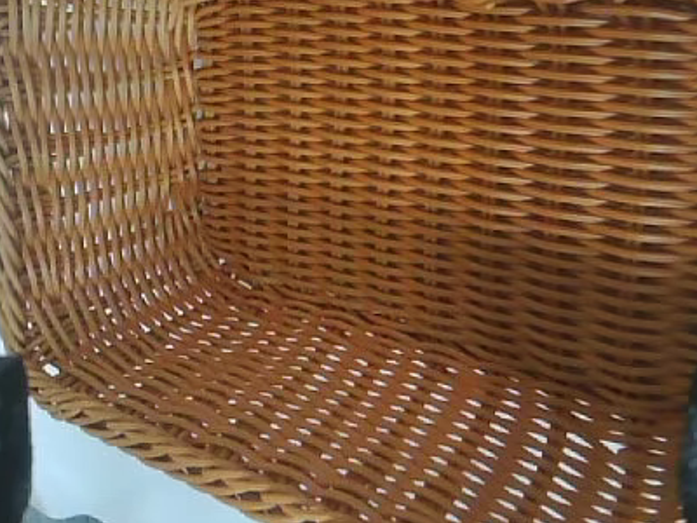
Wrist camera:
**Depth estimate for the spot at (612, 110), please.**
264 mm

**Say the depth of the spot at (11, 459).**
117 mm

**Depth of the spot at (267, 448) from the viewer?**
287 mm

**What's the camera depth reading for the spot at (417, 337)?**
327 mm

**Range to the spot at (467, 126)?**
295 mm

**Checking: how far is the spot at (467, 126) from the spot at (448, 328)?**
73 mm

